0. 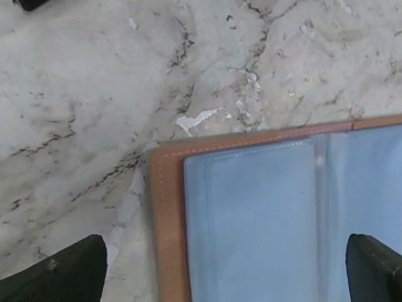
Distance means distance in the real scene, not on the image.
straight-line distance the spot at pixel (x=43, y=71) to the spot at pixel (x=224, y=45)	7.1 centimeters
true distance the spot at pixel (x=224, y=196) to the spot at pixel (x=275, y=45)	6.9 centimeters
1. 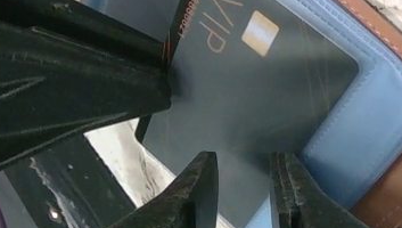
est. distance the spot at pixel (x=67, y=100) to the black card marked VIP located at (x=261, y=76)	6.0 centimeters
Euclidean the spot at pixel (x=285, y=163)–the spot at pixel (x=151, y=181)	11.4 centimeters
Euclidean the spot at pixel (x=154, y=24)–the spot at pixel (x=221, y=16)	4.2 centimeters
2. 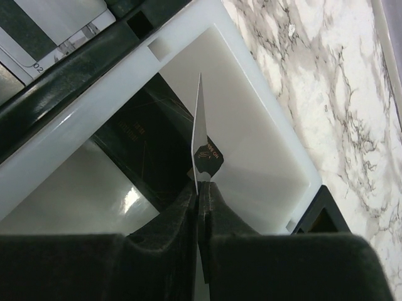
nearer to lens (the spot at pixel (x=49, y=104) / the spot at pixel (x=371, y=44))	The spot at pixel (x=49, y=104)
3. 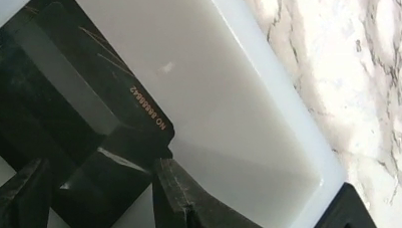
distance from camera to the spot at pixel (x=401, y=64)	31.5 centimeters
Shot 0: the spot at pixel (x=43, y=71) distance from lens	17.9 centimeters
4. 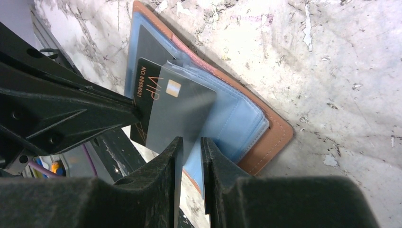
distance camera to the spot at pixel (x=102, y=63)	26.8 centimeters
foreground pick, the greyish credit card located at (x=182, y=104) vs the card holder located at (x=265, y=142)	The card holder
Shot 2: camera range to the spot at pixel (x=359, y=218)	34.2 centimeters
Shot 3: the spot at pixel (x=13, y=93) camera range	14.9 centimeters
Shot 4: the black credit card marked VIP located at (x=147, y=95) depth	14.8 centimeters
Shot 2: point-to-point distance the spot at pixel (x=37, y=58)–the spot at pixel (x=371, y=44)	34.9 centimeters
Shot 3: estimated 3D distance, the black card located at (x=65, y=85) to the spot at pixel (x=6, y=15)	8.1 centimeters
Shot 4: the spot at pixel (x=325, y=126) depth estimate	9.7 centimeters
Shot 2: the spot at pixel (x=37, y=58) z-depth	13.4 centimeters
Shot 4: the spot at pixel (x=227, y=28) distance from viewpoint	12.2 centimeters
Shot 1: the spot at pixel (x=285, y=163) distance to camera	13.0 centimeters
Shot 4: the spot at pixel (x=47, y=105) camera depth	13.9 centimeters
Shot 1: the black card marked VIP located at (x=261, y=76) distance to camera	14.1 centimeters
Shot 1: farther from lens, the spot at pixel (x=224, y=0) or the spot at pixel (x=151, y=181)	The spot at pixel (x=151, y=181)
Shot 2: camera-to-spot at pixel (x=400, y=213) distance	41.5 centimeters
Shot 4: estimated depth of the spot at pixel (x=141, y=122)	16.3 centimeters
